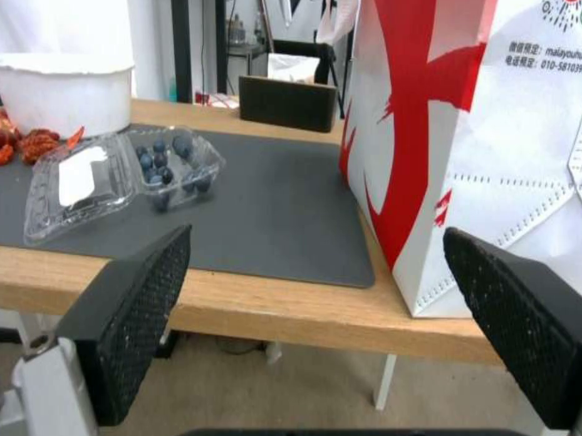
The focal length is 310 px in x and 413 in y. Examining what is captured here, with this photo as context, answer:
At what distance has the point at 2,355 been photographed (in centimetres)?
115.6

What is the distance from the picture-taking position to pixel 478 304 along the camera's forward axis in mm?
100

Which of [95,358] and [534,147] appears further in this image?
[534,147]

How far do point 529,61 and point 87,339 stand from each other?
23.1cm

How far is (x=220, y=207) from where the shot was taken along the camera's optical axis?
37.8 centimetres

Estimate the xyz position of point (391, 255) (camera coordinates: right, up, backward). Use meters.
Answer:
(0.091, -0.026, -0.273)

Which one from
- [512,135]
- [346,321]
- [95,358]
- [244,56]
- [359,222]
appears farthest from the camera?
[244,56]

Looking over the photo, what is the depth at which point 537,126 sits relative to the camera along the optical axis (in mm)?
188

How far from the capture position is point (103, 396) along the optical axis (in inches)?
2.75

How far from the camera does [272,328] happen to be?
23.9 centimetres

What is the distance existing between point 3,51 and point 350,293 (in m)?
1.080

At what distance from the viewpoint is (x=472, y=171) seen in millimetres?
194

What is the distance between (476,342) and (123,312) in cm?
25.1

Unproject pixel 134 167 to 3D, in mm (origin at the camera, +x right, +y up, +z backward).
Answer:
(-201, 48, -385)

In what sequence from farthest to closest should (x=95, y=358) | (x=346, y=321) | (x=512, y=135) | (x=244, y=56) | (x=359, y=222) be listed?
(x=244, y=56)
(x=359, y=222)
(x=346, y=321)
(x=512, y=135)
(x=95, y=358)

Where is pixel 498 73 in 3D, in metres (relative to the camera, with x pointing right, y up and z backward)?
(0.121, 0.063, -0.176)

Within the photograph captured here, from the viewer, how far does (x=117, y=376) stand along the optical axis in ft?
0.237

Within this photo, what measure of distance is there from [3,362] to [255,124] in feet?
4.046

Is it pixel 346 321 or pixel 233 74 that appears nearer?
pixel 346 321

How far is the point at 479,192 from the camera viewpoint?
0.199 meters

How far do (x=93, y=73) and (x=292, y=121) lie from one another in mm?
399

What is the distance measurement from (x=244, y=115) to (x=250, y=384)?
798 millimetres

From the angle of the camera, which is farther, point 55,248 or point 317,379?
point 317,379
